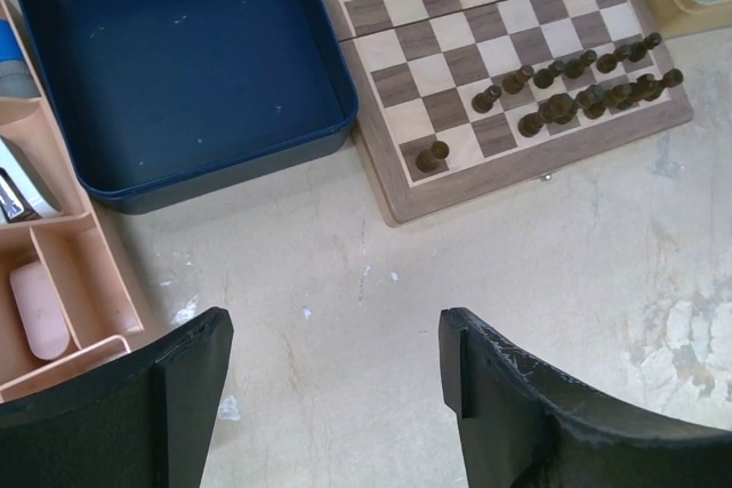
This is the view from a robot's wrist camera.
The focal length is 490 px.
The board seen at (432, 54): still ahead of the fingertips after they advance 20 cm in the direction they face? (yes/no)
yes
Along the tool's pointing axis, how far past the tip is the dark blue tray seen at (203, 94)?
around 24.3 cm
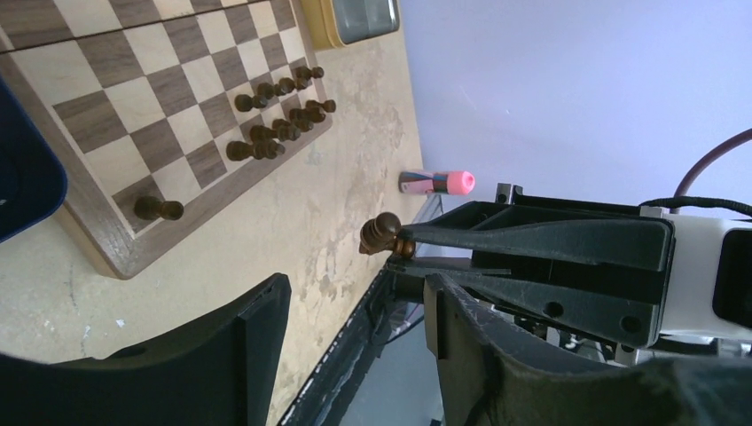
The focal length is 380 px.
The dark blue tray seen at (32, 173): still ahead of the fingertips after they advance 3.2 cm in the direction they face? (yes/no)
yes
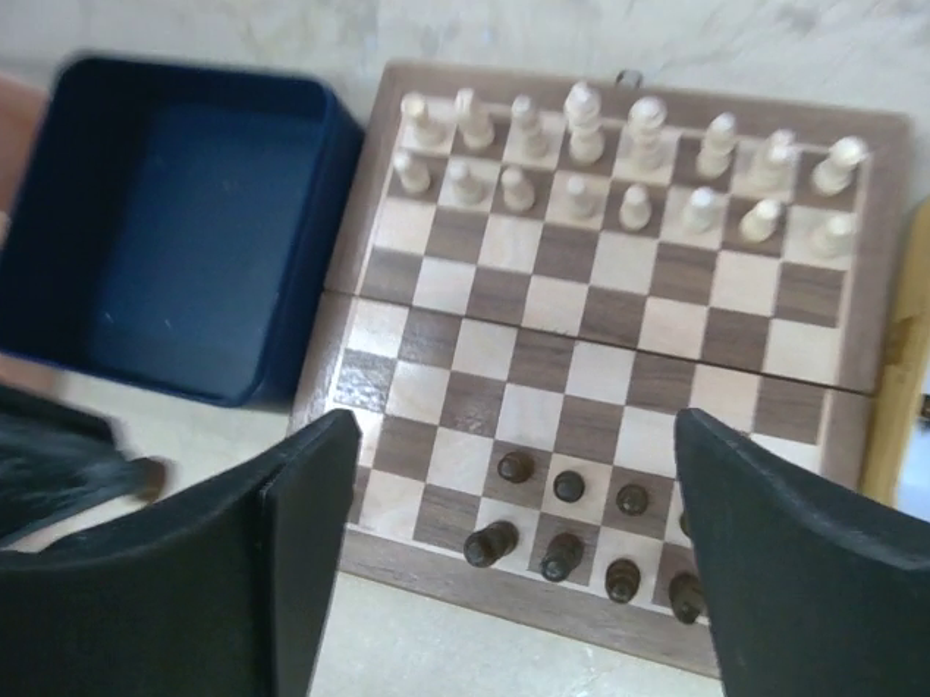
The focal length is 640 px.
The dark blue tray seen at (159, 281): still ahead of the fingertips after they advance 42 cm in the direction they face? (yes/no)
no
